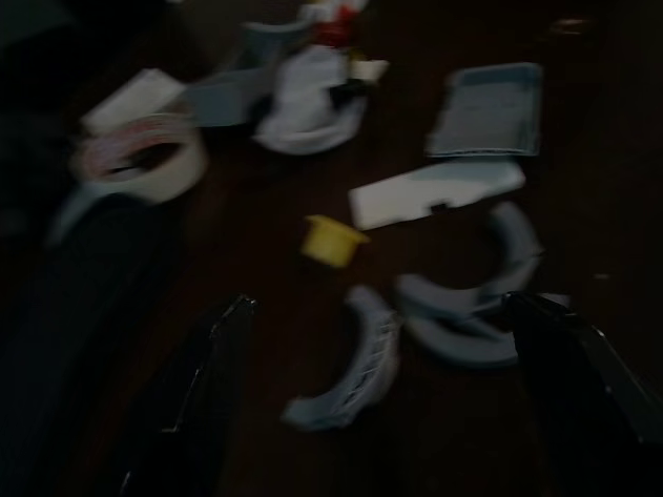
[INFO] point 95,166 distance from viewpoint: 32.2 cm
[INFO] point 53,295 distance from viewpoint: 26.5 cm
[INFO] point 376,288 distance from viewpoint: 22.4 cm
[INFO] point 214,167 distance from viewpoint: 31.8 cm
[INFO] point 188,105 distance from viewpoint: 32.9 cm
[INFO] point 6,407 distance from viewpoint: 24.3 cm
